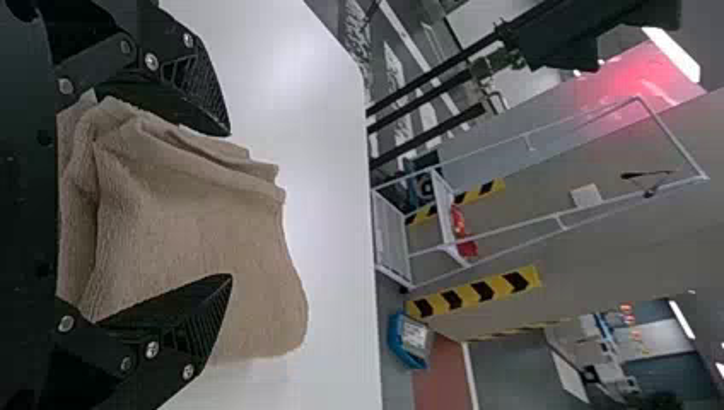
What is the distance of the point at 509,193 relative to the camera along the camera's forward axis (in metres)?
2.23

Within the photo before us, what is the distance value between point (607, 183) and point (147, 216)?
2188 mm

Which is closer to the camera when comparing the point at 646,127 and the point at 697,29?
the point at 646,127

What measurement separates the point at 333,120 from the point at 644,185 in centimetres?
185.0

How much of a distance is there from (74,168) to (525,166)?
2.34 m

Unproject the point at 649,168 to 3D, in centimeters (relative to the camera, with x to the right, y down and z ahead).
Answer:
(140.3, -17.5, 182.6)

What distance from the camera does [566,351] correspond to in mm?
6577

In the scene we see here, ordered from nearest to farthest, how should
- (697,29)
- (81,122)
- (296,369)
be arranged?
(81,122)
(296,369)
(697,29)

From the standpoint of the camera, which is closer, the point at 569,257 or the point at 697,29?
the point at 569,257

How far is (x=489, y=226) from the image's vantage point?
7.265 ft

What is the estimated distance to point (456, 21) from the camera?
803.5 cm

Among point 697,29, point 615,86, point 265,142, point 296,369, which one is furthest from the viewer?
point 697,29

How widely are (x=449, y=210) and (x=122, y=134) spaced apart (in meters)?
2.02

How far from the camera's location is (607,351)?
24.385 feet

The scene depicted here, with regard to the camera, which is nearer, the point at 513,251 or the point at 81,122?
the point at 81,122

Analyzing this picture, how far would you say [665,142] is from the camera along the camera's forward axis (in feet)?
6.01

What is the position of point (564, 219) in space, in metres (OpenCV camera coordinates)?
(1.047, 0.085, 1.962)

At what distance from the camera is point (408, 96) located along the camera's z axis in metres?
4.20

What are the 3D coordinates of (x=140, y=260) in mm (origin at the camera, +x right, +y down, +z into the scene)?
(-139, 35, 226)

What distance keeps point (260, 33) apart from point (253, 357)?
1.479ft

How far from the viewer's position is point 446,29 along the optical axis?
8.20 meters

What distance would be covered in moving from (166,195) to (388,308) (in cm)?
199.2

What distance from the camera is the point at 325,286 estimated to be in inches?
17.24
